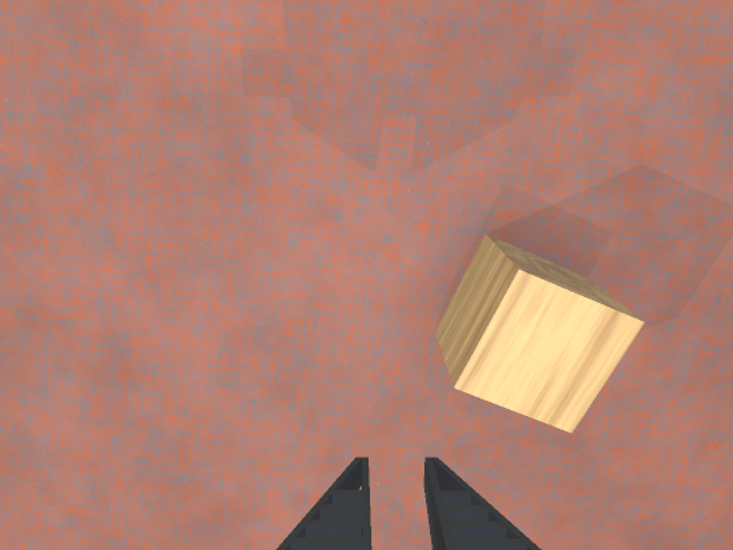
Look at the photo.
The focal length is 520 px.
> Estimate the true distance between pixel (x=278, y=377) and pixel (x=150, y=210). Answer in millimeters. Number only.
112
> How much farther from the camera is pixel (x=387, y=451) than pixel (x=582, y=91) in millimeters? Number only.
62
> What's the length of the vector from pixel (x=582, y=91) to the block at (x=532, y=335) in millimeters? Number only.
117
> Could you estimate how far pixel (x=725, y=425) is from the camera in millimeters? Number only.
304
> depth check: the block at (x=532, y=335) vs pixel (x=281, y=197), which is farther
pixel (x=281, y=197)
